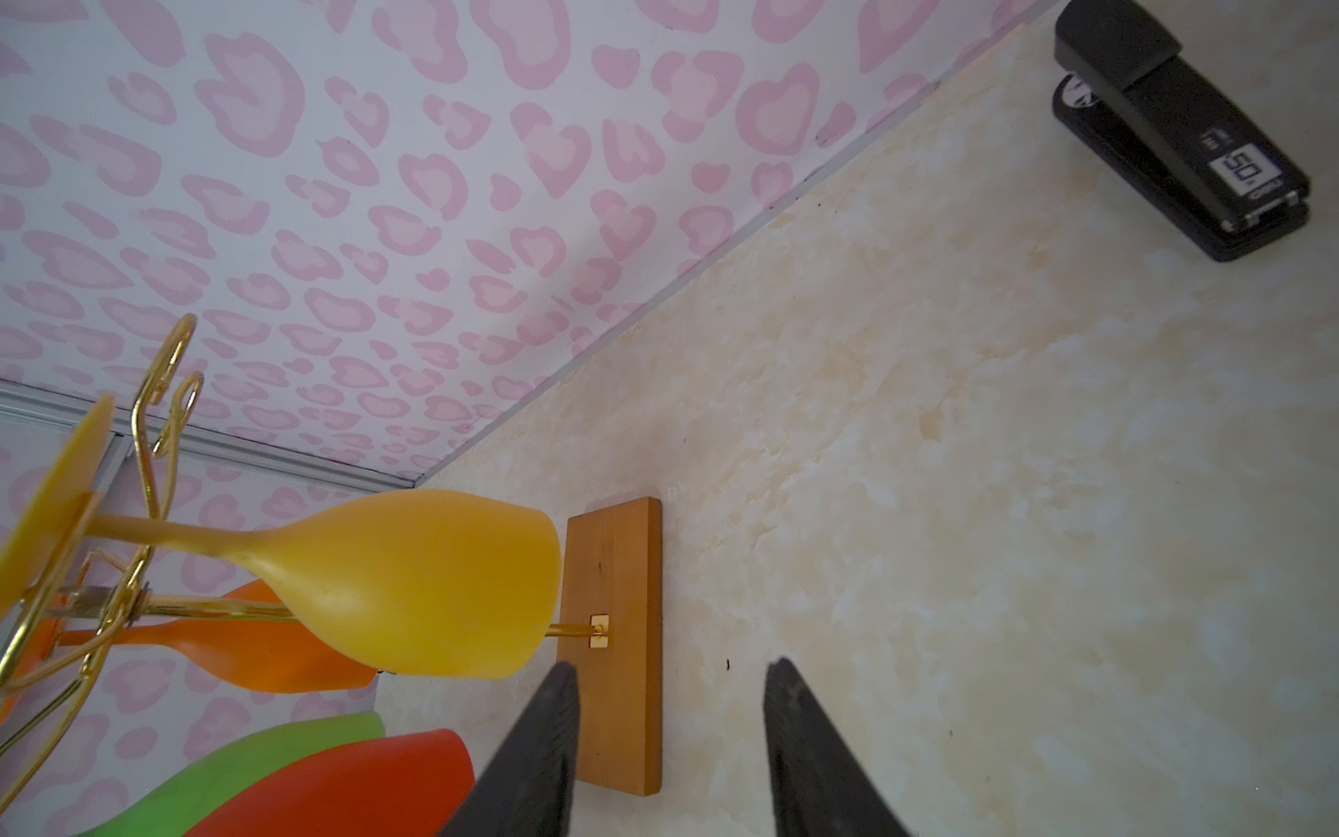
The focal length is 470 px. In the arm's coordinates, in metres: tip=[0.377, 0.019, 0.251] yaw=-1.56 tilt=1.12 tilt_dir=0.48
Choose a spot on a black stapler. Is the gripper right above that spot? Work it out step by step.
Black stapler: pixel (1137, 102)
Where the gripper would land: (965, 675)
Error right in the picture ~ 0.154 m
Error up in the picture ~ 0.241 m
Picture right, in the arm's axes = (cos(yaw), sin(yaw)) = (cos(-1.56), sin(-1.56)) = (0.011, -1.000)
Picture up, in the arm's axes = (-sin(yaw), cos(yaw)) = (1.000, 0.011)
Move = error right * picture right + error up * picture up = 0.154 * (0.011, -1.000) + 0.241 * (1.000, 0.011) = (0.243, -0.151) m
New position = tip + move = (0.377, 0.019) + (0.243, -0.151) = (0.620, -0.132) m
Distance to move = sqrt(0.243**2 + (-0.151)**2) = 0.286 m
Lined up (within 0.02 m)? 0.286 >= 0.02, so no
